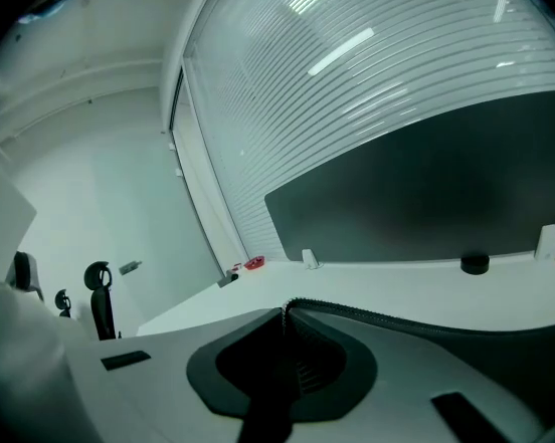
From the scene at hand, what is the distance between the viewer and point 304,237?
0.435 metres

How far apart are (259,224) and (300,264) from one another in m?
0.257

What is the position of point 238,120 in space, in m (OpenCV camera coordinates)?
(-0.158, -0.409, 0.545)

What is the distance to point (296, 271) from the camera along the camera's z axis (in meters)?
0.457

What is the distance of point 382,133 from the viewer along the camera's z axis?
0.242 m

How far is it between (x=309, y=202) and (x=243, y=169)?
365mm

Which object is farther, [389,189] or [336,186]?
[336,186]

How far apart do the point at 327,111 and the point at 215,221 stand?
169.0 centimetres

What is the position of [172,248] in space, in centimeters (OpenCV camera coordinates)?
(-112.8, 27.3, 143.4)

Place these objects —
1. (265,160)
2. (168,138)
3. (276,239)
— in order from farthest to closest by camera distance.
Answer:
(168,138) > (276,239) > (265,160)

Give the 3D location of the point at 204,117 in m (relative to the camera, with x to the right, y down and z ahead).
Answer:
(-0.421, -0.603, 0.742)

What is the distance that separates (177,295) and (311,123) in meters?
1.845

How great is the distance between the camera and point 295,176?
0.441 meters

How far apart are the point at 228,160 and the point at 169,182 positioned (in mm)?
1322

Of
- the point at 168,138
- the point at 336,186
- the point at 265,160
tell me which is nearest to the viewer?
the point at 336,186

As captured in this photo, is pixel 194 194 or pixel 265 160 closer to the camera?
pixel 265 160

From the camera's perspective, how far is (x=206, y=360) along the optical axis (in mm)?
46

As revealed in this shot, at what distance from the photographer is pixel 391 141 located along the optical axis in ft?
0.666

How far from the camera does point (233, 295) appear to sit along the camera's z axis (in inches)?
17.60

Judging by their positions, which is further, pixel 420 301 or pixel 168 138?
pixel 168 138

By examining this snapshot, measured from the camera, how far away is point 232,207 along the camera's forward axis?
789mm

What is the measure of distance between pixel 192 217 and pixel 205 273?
0.658 meters

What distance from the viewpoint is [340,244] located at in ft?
1.153
